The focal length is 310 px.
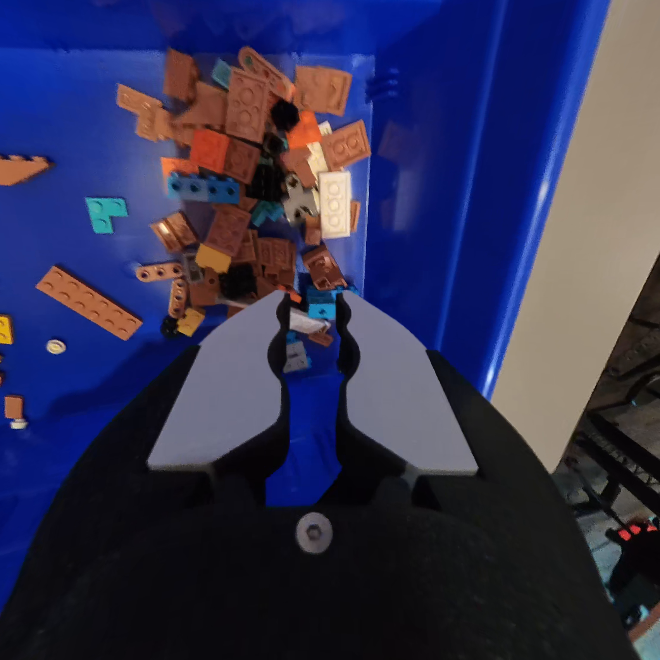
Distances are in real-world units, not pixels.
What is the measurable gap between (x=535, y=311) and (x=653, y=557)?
7.543ft

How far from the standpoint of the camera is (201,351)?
91mm

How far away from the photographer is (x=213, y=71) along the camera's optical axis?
0.12 m

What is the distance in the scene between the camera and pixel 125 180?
13.9cm

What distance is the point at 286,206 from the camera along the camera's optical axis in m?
0.15

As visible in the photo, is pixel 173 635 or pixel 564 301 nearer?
pixel 173 635

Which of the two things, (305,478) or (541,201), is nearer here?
(541,201)

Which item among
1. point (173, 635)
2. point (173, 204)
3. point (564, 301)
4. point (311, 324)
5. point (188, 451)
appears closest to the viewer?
point (173, 635)

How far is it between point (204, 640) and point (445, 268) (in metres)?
0.12

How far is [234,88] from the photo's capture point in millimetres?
124

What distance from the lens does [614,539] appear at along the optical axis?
2.08 meters

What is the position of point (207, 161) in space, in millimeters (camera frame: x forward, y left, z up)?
(136, 57, 78)

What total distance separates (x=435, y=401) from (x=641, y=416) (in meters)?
2.85

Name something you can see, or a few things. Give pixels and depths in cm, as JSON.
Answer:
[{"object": "teal corner plate", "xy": [105, 214], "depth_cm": 14.0}, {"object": "blue brick", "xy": [321, 308], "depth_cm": 18.1}, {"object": "long brown plate", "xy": [89, 302], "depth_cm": 15.8}, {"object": "blue bin", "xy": [466, 184], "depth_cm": 10.6}]

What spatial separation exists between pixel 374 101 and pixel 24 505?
26.1 centimetres

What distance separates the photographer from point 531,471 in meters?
0.07

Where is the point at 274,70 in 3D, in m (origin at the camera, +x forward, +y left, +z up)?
(0.126, 0.024, 0.111)

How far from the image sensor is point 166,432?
68 millimetres
